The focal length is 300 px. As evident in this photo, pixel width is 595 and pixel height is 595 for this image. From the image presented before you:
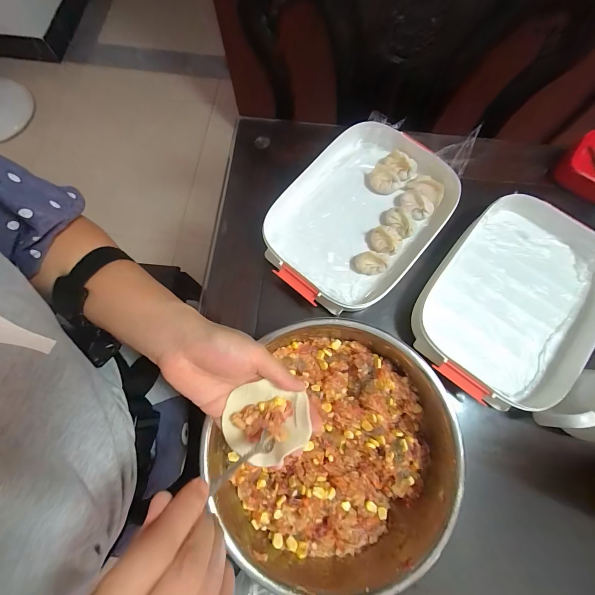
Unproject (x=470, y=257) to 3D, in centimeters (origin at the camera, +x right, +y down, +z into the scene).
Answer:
(27.4, -6.3, 47.3)

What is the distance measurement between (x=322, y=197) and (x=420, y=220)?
0.541 ft

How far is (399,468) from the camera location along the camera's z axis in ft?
1.16

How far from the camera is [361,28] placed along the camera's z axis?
53.8 centimetres

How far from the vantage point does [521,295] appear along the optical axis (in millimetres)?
461

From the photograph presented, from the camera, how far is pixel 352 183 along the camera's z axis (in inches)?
20.00

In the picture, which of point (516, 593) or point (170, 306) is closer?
point (170, 306)

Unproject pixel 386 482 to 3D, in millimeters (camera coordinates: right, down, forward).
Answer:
(107, 224, 361)

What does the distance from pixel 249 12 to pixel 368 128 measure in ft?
1.08

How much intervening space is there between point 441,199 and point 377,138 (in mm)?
151

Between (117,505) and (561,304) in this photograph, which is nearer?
(117,505)

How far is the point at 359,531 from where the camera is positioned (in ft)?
1.13

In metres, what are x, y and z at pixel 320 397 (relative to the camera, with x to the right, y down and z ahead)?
(0.029, 0.123, 0.368)

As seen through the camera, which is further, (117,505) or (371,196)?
(371,196)

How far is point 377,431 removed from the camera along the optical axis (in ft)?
1.19

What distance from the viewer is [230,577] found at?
0.18m

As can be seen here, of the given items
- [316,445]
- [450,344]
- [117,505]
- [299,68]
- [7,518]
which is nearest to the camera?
[7,518]

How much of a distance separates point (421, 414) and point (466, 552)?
198mm

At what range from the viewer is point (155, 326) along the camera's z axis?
250 mm

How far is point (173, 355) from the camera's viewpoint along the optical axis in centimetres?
24.5

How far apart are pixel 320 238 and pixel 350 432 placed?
286 mm

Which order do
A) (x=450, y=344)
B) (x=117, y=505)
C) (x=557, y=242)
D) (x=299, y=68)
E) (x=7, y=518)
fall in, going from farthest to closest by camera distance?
(x=299, y=68) → (x=557, y=242) → (x=450, y=344) → (x=117, y=505) → (x=7, y=518)

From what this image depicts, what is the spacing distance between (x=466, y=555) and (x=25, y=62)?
276.3 centimetres
